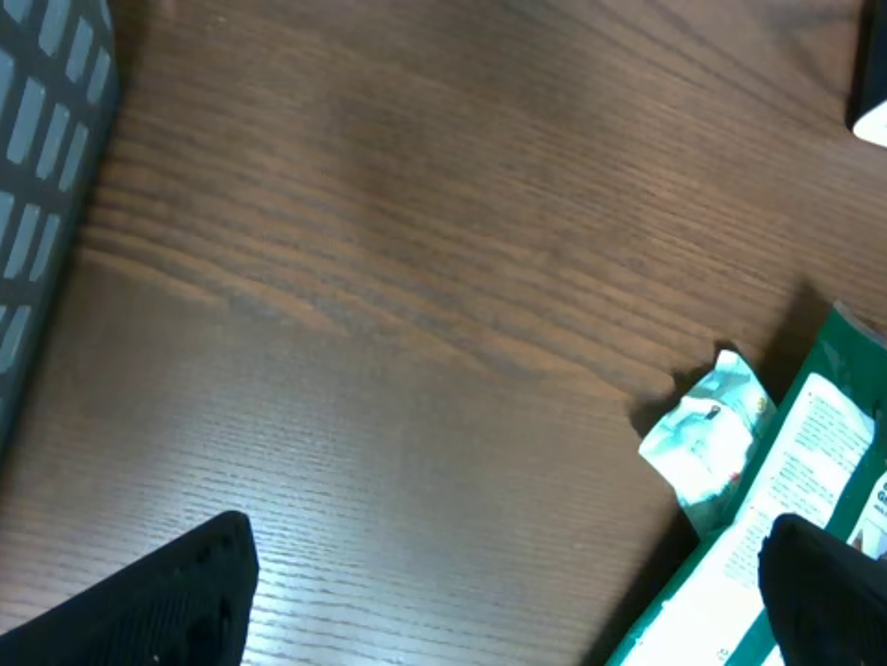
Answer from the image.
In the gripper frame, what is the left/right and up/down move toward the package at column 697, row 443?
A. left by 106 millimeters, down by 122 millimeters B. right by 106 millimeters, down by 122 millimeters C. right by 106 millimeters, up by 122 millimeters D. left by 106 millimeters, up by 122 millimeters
B.
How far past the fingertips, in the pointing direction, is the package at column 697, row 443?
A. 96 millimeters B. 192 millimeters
B.
